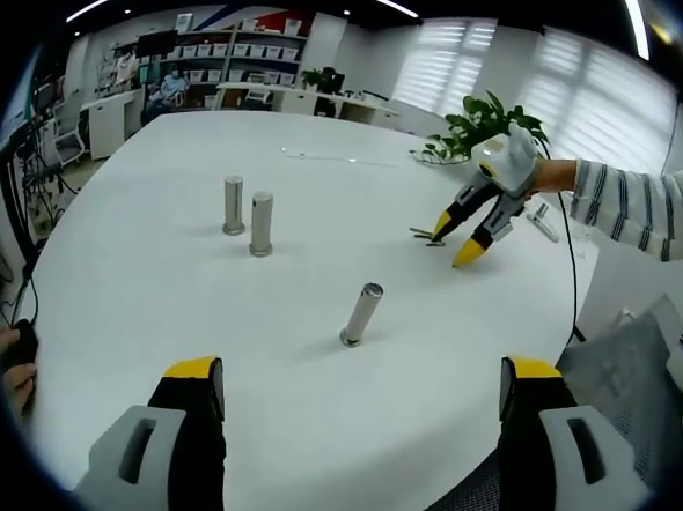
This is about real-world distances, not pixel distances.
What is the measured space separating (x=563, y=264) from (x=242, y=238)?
772 millimetres

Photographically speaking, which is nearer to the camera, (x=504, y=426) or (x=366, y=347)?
(x=504, y=426)

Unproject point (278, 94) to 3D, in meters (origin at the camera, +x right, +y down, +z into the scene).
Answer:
(-0.898, -2.187, 2.738)

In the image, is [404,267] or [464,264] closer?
[404,267]

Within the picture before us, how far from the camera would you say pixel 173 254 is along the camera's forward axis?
0.699 feet

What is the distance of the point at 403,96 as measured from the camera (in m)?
3.371

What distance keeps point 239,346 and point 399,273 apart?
0.191m

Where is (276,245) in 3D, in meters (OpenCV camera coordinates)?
(-0.072, -0.011, 0.264)

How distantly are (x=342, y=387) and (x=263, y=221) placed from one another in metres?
0.162

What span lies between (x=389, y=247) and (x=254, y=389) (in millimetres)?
233

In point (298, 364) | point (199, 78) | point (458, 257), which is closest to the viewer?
point (298, 364)

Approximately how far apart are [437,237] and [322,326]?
231mm

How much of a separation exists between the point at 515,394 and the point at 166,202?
0.395 m

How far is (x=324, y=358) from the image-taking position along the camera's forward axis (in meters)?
0.178

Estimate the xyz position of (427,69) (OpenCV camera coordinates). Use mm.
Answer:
(1276, -2891, 2818)

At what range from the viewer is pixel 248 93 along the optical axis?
11.619 ft

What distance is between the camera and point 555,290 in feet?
1.159

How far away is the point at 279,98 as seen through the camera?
2605mm

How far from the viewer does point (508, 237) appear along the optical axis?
47.2 centimetres

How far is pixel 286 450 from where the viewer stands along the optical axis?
0.117 metres

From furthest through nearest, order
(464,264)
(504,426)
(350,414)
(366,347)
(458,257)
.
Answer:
(464,264)
(458,257)
(366,347)
(350,414)
(504,426)

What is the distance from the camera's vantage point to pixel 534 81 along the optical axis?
1.472 metres

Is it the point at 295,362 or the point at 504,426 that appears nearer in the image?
the point at 504,426
